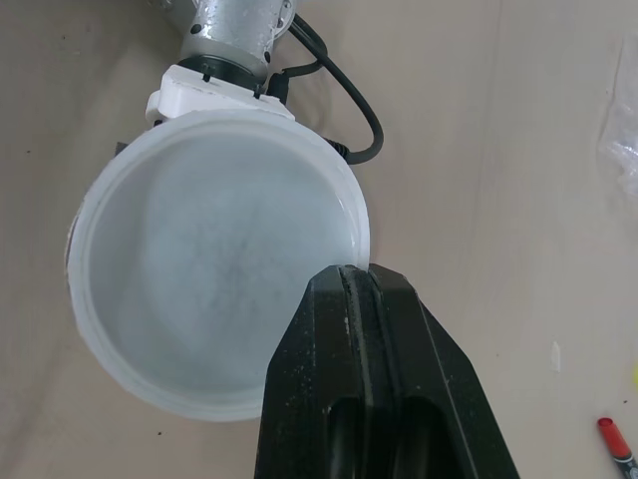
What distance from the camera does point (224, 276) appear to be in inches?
4.13

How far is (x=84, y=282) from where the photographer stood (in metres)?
0.079

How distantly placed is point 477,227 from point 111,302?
0.286 metres

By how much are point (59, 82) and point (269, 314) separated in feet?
0.602

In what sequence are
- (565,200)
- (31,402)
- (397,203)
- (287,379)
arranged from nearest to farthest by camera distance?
(287,379), (31,402), (397,203), (565,200)

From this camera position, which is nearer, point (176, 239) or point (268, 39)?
point (176, 239)

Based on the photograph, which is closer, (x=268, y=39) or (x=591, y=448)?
(x=268, y=39)

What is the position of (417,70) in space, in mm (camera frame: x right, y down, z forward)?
(76, -135, 304)

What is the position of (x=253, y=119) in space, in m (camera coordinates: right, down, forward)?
(-0.015, -0.027, 0.087)

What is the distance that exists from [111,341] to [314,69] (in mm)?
225

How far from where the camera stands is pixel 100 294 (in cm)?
8.3

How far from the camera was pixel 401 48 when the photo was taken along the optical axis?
0.300 metres

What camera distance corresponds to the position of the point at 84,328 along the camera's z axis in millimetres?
78

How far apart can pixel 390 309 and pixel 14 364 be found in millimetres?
191

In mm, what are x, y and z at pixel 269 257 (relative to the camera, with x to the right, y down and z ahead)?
(-14, 4, 106)

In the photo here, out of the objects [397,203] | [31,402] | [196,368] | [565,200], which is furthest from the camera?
[565,200]

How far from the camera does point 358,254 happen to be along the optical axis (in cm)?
10.1

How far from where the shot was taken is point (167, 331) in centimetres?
9.7

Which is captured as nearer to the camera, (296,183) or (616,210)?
(296,183)

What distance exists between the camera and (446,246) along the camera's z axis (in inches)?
11.66

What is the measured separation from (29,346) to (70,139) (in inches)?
4.07

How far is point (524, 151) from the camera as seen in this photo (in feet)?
1.149

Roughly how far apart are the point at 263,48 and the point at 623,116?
43.2 centimetres
